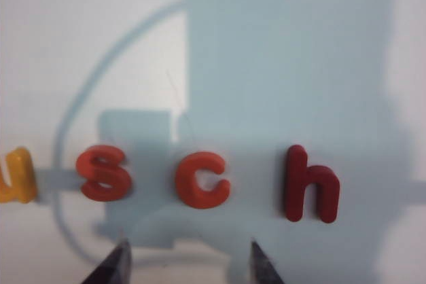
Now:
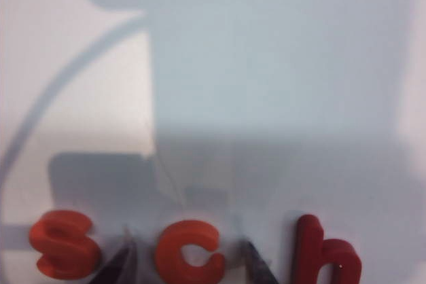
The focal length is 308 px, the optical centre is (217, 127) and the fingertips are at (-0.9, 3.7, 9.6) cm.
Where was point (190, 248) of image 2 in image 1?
[202, 173]
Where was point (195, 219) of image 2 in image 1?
[207, 151]
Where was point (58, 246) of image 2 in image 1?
[98, 172]
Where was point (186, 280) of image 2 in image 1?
[199, 199]
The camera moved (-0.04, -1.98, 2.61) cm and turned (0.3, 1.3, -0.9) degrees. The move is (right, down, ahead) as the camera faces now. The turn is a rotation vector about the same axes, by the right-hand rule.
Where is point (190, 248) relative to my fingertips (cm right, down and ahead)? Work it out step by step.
Same point in image 1: (202, 173)
Lens distortion: small
Without the rotation = (202, 173) rotated by (-0.3, -1.3, 0.9) degrees = (194, 174)
Disparity in y = 174 - 248 = -74 px
Pixels from centre = 174 - 127 = 47 px
Depth = (focal length * move down - pixels from centre * move ahead) / disparity = (308 * (-1.98) - 47 * 2.61) / (-74) = (-609.84 - 122.67) / (-74) = -732.51 / (-74) = 9.9 cm
Right of the camera = (x - centre x) * depth / focal length = (190 - 217) * 9.9 / 308 = -0.9 cm
Down from the camera = (y - centre y) * depth / focal length = (248 - 127) * 9.9 / 308 = 3.9 cm
Offset = (right, down, depth) - fingertips = (-0.9, 3.9, 9.9) - (-0.9, 3.7, 9.6) = (0.0, 0.2, 0.3) cm
Between the fingers? yes
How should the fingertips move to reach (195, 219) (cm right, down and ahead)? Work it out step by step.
Same point in image 1: (207, 151)
Lens distortion: small
Without the rotation = (207, 151) rotated by (-0.3, -1.3, 0.9) degrees = (200, 152)
Disparity in y = 152 - 219 = -67 px
Pixels from centre = 152 - 127 = 25 px
Depth = (focal length * move down - pixels from centre * move ahead) / disparity = (308 * (-1.98) - 25 * 2.61) / (-67) = (-609.84 - 65.25) / (-67) = -675.09 / (-67) = 10.1 cm
Right of the camera = (x - centre x) * depth / focal length = (195 - 217) * 10.1 / 308 = -0.7 cm
Down from the camera = (y - centre y) * depth / focal length = (219 - 127) * 10.1 / 308 = 3.0 cm
Offset = (right, down, depth) - fingertips = (-0.7, 3.0, 10.1) - (-0.9, 3.7, 9.6) = (0.2, -0.7, 0.5) cm
Between the fingers? maybe
